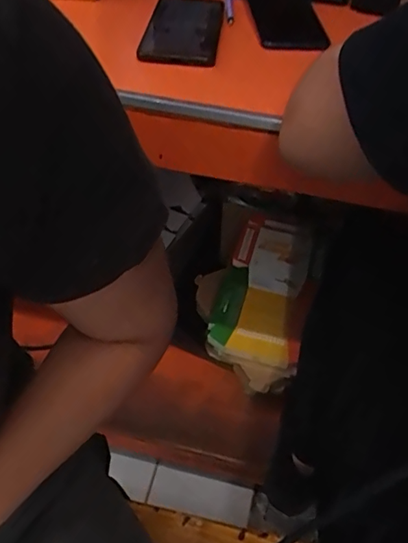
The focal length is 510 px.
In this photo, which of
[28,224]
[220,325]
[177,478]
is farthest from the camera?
[177,478]

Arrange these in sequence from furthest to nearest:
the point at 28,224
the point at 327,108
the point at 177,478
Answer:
the point at 177,478, the point at 327,108, the point at 28,224

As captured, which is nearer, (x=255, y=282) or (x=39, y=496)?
(x=39, y=496)

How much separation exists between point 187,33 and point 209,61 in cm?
6.4

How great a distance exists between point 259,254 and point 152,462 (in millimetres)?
454

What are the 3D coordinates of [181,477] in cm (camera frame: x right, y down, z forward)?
(-4.4, 41.2, 101.2)

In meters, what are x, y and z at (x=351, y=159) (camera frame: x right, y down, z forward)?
(0.089, -0.067, 0.306)

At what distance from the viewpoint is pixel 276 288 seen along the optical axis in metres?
0.887

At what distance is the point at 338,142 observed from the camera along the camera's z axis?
0.298m

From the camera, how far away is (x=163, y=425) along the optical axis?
0.899 m

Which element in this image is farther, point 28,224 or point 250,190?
point 250,190

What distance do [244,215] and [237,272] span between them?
150 mm

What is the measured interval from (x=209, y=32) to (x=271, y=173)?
20.2cm

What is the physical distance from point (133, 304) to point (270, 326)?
1.693 feet

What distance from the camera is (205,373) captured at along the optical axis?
989 mm

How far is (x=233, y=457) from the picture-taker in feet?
2.887

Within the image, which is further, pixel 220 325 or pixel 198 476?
pixel 198 476

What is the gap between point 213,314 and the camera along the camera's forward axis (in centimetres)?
87.2

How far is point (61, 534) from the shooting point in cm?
37.9

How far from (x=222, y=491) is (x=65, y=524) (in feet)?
2.177

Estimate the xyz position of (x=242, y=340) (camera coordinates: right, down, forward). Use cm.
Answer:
(6.5, 11.5, 84.2)

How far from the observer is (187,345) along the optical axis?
1034 millimetres

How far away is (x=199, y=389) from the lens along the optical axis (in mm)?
967
